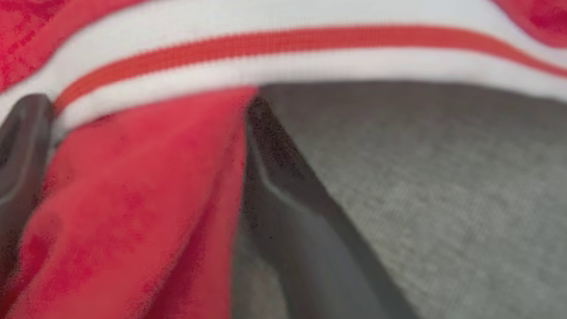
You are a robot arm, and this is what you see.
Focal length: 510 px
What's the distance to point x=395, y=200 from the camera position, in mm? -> 107 mm
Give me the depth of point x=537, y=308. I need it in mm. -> 97 mm
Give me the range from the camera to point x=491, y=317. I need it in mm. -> 96 mm
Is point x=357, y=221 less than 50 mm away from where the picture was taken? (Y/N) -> N
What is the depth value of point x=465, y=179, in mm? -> 108 mm
